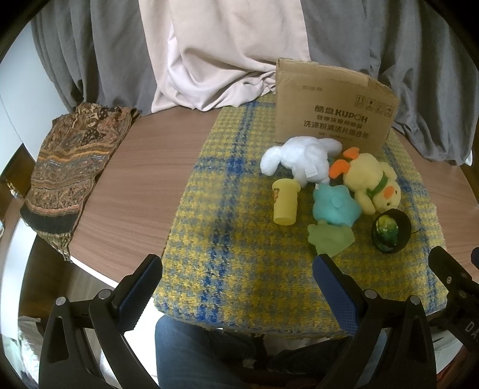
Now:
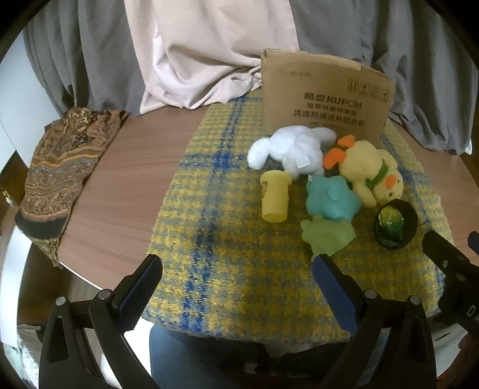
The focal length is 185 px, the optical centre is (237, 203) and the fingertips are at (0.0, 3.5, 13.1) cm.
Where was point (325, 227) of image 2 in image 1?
[328, 231]
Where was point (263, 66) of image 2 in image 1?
[278, 78]
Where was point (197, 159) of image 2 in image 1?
[212, 162]
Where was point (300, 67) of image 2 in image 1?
[312, 82]
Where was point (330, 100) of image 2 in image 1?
[338, 113]
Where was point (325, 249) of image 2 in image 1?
[327, 250]
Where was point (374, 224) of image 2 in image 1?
[372, 230]
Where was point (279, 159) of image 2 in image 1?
[289, 167]
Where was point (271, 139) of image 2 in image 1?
[282, 149]
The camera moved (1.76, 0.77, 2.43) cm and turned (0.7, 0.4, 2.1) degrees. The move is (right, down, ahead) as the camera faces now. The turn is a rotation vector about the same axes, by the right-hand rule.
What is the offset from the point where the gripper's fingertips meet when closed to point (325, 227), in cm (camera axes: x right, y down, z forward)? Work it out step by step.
In image 1: (328, 231)
Lens distortion: small
Corrected for the turn = (328, 231) rotated by (-0.7, -0.4, -2.1) degrees = (328, 230)
Disparity in x = 328 - 325 = 3 px, too small to triangulate
Depth by eye: about 17.7 cm
Right of the camera: about 9.1 cm
Down from the camera: about 2.5 cm
Offset = (right, down, depth) - fingertips = (9.1, 2.5, 17.7) - (0.0, 3.5, 13.1) = (9.1, -1.0, 4.6) cm
Is that point where the fingertips would close? no
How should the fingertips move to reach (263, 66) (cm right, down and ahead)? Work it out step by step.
In image 1: (278, 78)
Lens distortion: too large to triangulate
Depth by eye: about 21.6 cm
Right of the camera: about 3.8 cm
Down from the camera: about -20.3 cm
Offset = (right, down, depth) - fingertips = (3.8, -20.3, 21.6) - (0.0, 3.5, 13.1) = (3.8, -23.8, 8.5) cm
Is that point where the fingertips would close? no
